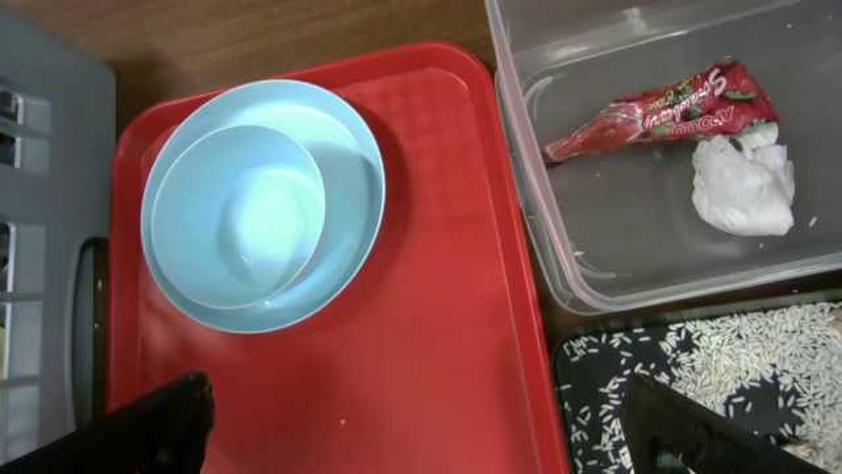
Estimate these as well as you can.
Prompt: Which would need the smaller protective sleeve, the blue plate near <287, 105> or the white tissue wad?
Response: the white tissue wad

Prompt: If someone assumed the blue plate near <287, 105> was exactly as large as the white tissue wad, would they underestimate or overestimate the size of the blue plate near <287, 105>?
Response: underestimate

